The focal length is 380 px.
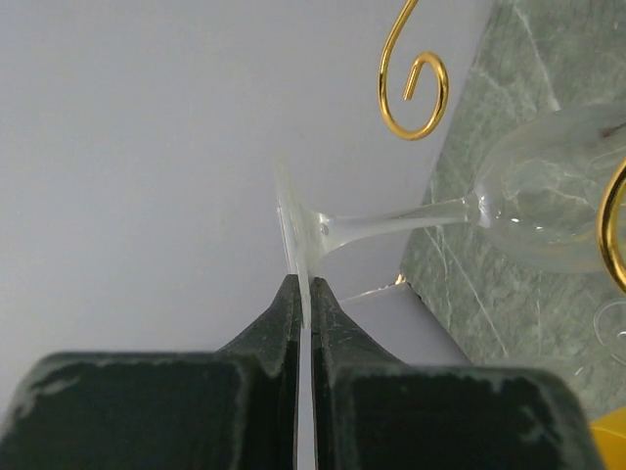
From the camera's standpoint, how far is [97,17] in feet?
0.90

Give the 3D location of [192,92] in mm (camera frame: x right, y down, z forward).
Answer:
(-106, -129, 338)

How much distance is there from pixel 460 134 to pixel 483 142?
0.04 metres

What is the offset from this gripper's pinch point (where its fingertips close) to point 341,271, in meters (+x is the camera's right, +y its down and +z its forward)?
(0.046, 0.035, 0.460)

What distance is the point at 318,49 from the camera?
1.185ft

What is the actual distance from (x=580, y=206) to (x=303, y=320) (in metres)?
0.11

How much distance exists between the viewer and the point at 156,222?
40.6 centimetres

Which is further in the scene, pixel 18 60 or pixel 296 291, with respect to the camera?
pixel 18 60

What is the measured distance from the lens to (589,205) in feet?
0.46

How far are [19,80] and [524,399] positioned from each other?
36.5 cm

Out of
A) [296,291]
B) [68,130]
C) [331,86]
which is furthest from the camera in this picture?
[331,86]

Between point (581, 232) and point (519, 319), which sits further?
point (519, 319)

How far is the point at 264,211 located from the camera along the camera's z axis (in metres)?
0.46

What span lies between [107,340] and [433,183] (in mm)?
484

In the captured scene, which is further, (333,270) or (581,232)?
(333,270)

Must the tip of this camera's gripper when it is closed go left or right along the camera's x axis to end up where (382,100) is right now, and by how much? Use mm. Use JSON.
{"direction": "right", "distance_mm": 35}

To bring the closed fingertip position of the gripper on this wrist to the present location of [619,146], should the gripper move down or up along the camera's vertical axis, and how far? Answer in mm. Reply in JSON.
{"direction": "up", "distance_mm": 51}

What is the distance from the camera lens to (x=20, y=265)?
1.215ft

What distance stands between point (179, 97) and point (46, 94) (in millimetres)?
99

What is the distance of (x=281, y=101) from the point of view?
14.94 inches

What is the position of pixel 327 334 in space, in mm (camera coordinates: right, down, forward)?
(4, 23, 89)

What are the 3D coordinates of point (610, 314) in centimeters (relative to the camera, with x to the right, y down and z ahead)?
(28.3, 7.3, 35.9)

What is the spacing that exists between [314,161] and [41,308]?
0.34 meters

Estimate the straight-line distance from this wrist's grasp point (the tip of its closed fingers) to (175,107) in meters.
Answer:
0.26

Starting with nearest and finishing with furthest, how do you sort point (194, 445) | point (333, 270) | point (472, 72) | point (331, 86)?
1. point (194, 445)
2. point (331, 86)
3. point (472, 72)
4. point (333, 270)

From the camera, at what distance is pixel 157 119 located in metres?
0.34

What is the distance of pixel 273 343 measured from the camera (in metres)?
0.08
